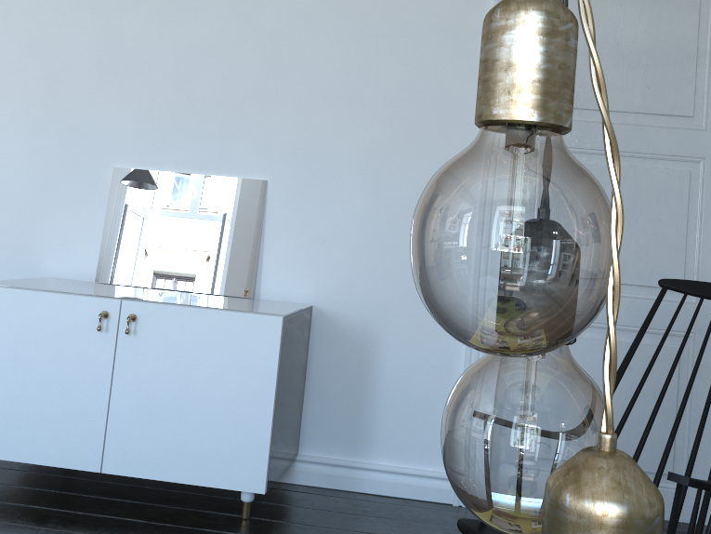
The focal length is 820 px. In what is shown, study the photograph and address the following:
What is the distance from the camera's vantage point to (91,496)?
319 cm

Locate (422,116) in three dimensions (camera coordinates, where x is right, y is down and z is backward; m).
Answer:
(0.28, -0.64, -3.43)

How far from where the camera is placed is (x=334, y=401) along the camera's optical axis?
3515 mm

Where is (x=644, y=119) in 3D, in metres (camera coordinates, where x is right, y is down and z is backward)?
(1.22, -0.61, -3.35)

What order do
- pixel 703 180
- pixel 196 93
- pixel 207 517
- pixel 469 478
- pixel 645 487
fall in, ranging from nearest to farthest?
pixel 645 487, pixel 469 478, pixel 207 517, pixel 703 180, pixel 196 93

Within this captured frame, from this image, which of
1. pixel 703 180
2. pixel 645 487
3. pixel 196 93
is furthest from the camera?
pixel 196 93

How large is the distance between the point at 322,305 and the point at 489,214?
3.26m

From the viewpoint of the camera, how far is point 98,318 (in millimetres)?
3017

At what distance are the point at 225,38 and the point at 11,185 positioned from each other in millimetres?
1162

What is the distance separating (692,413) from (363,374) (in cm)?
134

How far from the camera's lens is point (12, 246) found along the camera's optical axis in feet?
12.1

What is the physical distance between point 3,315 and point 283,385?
17.5 ft

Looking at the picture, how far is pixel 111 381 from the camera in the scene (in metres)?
3.06

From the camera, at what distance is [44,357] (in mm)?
3091

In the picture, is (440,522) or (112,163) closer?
(440,522)

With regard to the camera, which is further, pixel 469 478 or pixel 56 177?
pixel 56 177

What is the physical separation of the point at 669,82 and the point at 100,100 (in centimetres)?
247

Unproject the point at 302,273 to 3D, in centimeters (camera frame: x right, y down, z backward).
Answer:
(-22, 2, -352)

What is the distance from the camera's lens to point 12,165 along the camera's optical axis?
3691mm

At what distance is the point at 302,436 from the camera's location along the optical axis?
354cm

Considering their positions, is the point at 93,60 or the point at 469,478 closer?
the point at 469,478

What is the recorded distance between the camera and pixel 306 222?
3.51 m

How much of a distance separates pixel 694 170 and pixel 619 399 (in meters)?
0.99
